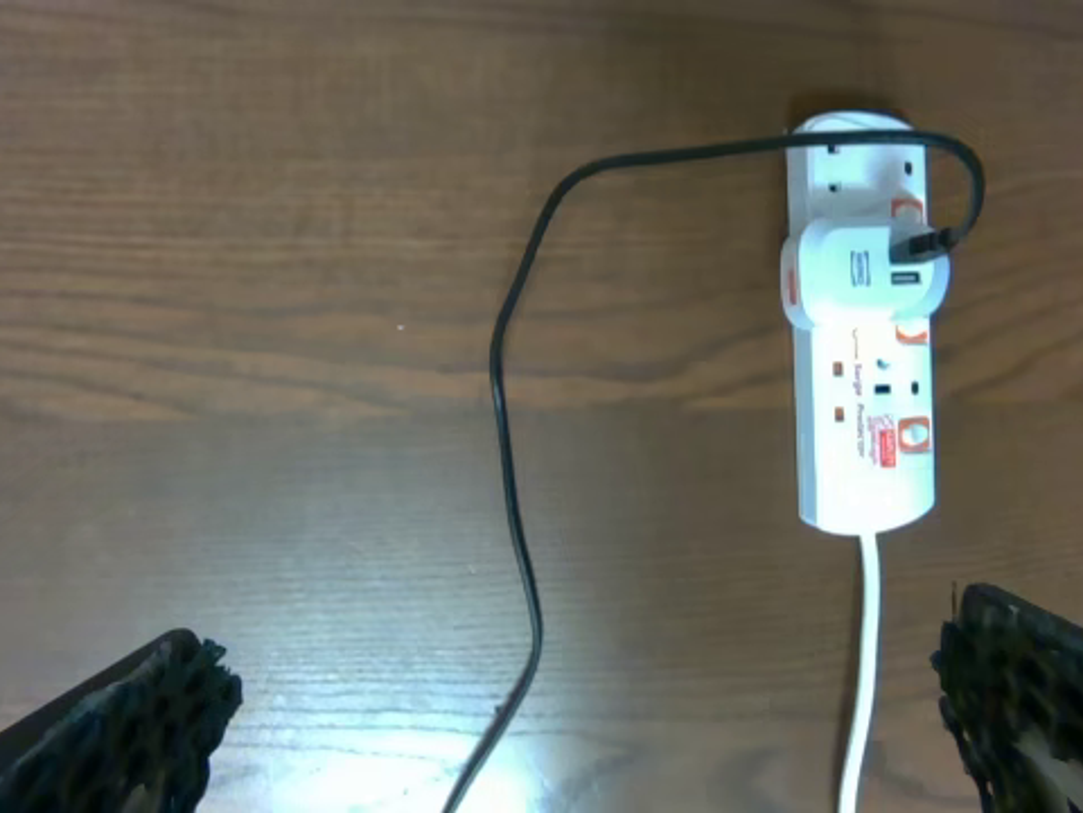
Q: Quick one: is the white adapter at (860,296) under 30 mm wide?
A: No.
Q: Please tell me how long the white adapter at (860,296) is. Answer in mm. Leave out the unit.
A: 189
